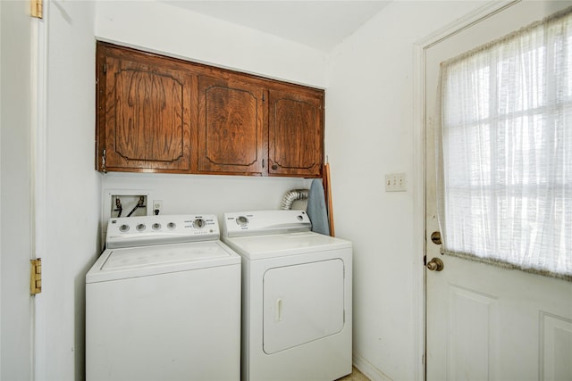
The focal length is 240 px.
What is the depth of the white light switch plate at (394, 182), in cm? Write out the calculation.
Edge pixels: (385, 182), (406, 182)
True span ≈ 13.7 cm
Apparent span = 406 − 385 = 21 px
Depth = focal length × true span ÷ apparent span = 240 × 13.7 ÷ 21 = 156.6 cm
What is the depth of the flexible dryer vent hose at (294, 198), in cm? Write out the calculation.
Edge pixels: (279, 207), (309, 189)
True span ≈ 32.4 cm
Apparent span = √((309 − 279)² + (207 − 189)²) = 35 px
Depth = focal length × true span ÷ apparent span = 240 × 32.4 ÷ 35 = 222.2 cm
